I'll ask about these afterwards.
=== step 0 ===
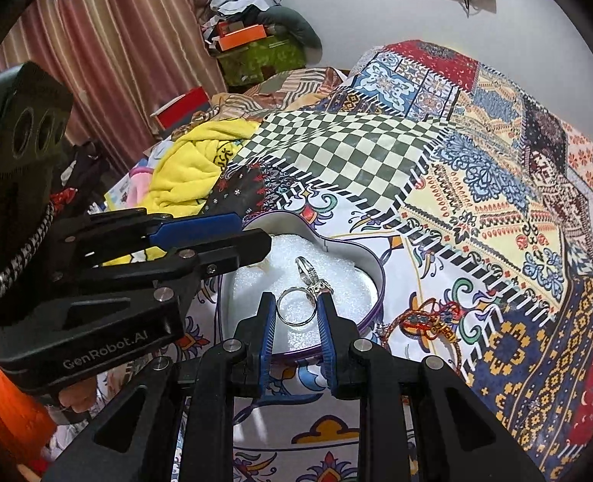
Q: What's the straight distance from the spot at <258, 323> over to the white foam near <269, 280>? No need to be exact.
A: About 6 centimeters apart.
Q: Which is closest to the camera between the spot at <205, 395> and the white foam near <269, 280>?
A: That would be the spot at <205, 395>.
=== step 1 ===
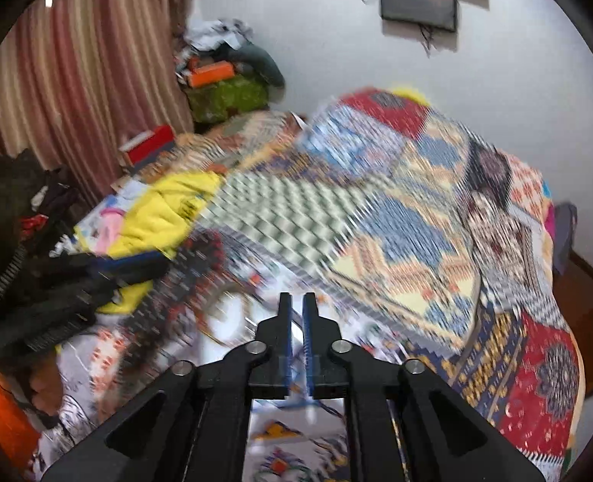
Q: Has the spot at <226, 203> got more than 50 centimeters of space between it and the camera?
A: no
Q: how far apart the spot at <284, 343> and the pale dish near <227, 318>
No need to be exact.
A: About 14 centimeters.
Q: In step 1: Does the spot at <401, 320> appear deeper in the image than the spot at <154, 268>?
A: yes
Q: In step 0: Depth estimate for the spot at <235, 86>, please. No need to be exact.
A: Roughly 138 centimeters.
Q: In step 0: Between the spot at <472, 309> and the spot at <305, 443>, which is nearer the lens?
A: It looks like the spot at <305, 443> is nearer.
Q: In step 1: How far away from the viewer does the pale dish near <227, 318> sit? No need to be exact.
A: That's 20 centimeters.
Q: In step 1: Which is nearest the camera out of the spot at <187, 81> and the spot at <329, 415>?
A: The spot at <329, 415> sits closer.
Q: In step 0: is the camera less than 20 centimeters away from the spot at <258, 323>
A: yes
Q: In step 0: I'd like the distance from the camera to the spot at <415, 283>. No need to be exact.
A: It's roughly 15 centimeters from the lens.
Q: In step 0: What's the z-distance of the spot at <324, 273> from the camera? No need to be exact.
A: About 14 centimeters from the camera.
